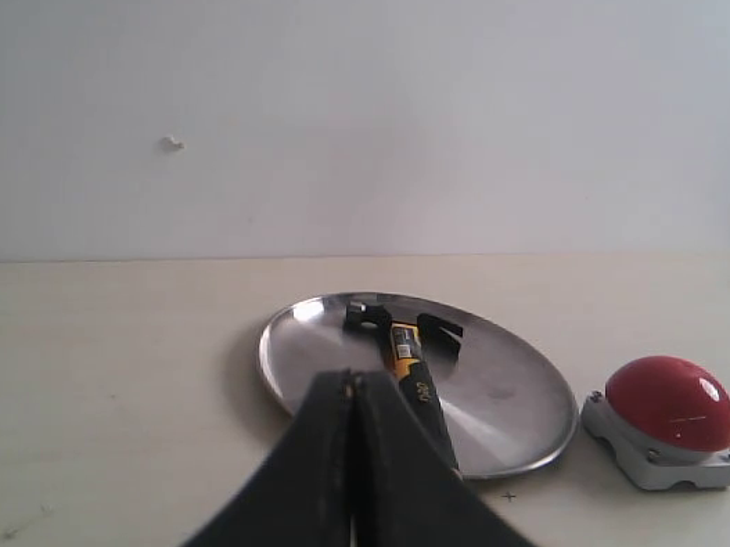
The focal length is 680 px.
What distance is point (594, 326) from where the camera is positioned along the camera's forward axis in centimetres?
73.4

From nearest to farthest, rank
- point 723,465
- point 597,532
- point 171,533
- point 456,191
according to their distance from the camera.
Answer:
1. point 171,533
2. point 597,532
3. point 723,465
4. point 456,191

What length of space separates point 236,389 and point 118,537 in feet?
0.512

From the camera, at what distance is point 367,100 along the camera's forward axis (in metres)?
0.712

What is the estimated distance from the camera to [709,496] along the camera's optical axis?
1.625ft

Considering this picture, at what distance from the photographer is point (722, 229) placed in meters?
1.049

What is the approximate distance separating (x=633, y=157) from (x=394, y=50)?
1.284 feet

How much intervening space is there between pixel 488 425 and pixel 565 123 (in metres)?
0.455

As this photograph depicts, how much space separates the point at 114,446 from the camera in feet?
1.436

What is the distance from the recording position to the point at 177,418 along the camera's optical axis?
0.473 metres

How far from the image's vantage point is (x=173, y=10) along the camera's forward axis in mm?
595

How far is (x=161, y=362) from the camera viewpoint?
53.3cm

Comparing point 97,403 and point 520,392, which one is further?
point 520,392

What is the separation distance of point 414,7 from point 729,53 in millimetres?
455

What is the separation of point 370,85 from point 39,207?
34.5 cm

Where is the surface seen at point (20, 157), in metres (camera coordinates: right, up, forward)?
(-0.309, 0.104, 0.604)

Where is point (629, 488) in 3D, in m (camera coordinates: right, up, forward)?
(0.182, -0.148, 0.488)

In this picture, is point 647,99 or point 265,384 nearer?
point 265,384

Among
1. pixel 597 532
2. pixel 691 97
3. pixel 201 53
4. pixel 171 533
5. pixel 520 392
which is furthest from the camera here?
pixel 691 97

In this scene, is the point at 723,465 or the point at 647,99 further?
the point at 647,99

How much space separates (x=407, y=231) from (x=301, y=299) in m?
0.202

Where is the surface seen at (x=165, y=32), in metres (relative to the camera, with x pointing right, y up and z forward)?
(-0.179, 0.217, 0.602)

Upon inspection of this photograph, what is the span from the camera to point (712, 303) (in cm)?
85.1
